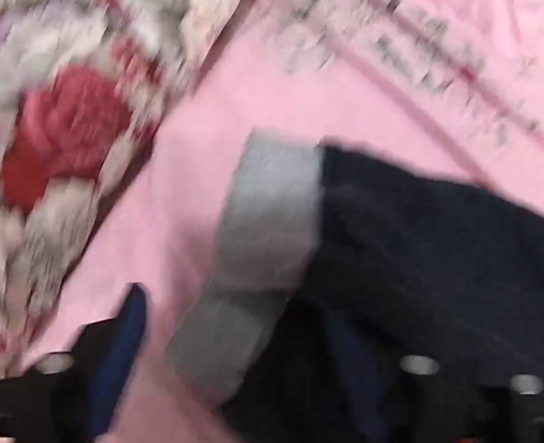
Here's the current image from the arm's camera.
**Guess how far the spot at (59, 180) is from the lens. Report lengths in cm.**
15.1 centimetres

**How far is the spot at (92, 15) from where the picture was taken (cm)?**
15.4 centimetres

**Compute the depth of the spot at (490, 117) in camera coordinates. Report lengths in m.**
0.258 metres

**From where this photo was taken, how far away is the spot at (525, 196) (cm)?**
22.6 centimetres

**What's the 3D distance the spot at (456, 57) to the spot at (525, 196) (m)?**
0.137 metres

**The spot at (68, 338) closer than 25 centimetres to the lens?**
yep

